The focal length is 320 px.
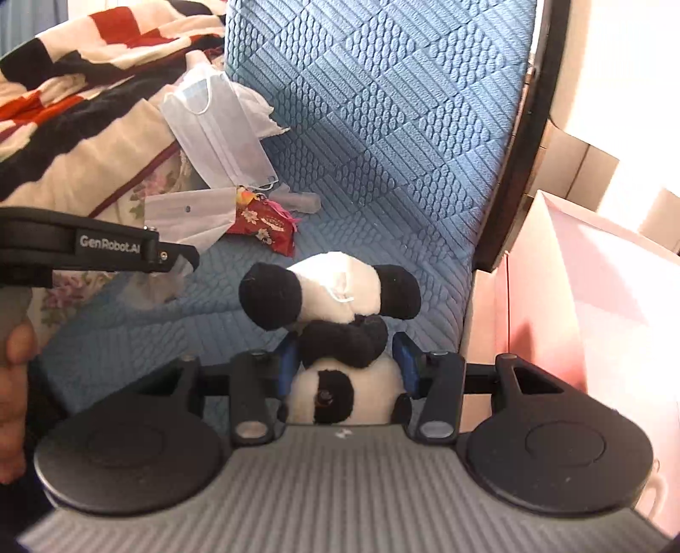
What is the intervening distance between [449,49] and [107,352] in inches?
17.11

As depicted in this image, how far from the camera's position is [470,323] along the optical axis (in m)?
0.293

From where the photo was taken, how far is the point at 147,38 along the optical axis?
379 millimetres

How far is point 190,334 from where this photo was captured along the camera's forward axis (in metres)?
0.253

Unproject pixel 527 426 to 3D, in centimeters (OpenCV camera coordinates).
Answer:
(3.8, 3.4, 5.2)

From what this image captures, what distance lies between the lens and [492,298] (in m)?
0.320

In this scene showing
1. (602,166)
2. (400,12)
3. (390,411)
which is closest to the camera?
(390,411)

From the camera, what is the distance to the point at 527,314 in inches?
8.70

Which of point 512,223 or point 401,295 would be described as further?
point 512,223

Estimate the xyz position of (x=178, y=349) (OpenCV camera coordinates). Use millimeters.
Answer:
(-144, 74, 240)

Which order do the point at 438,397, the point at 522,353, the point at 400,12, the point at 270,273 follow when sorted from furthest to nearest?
the point at 400,12, the point at 522,353, the point at 270,273, the point at 438,397

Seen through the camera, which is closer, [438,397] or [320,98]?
[438,397]

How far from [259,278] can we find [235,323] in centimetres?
16.1

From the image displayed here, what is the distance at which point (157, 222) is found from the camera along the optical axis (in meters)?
0.216

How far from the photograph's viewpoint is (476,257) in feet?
1.164

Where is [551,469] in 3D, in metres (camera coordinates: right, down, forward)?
(0.037, 0.037, 0.039)

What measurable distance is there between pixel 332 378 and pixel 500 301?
9.86 inches

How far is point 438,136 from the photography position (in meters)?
0.304

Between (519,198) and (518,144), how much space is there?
60 mm

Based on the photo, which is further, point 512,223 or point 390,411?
point 512,223

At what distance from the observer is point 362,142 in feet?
1.130

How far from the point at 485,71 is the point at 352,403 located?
0.301 meters

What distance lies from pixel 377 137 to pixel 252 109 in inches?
5.92
